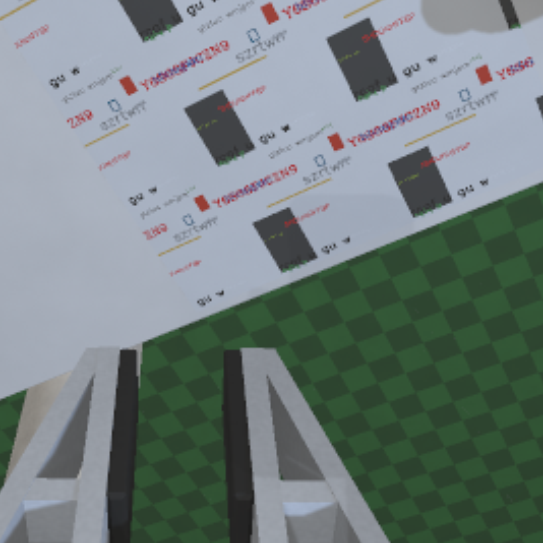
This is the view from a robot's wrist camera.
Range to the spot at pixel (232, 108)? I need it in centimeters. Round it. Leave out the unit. 41
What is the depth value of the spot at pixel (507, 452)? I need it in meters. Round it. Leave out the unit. 1.84
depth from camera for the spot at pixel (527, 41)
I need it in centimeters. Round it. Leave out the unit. 40
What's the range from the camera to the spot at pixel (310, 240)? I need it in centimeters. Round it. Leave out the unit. 46
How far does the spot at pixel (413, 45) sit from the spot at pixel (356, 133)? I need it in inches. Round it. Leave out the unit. 2
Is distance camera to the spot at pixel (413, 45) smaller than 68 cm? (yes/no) yes
